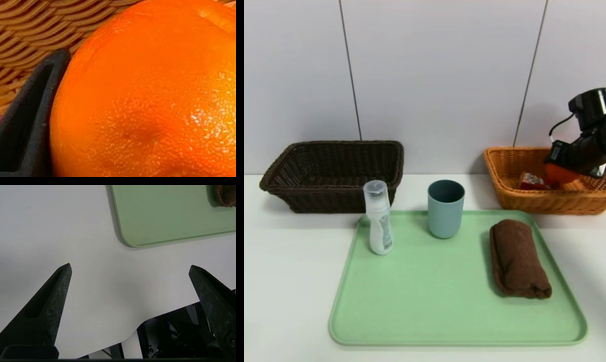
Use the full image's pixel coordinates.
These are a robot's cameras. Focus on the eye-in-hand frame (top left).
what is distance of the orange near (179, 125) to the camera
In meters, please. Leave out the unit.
0.072

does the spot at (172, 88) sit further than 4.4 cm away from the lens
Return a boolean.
true

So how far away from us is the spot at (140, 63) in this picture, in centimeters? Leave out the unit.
7.7

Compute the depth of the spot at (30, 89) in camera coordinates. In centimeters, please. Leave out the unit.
10.3

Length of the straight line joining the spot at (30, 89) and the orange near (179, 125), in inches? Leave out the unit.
1.9

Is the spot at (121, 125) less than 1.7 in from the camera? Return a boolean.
false

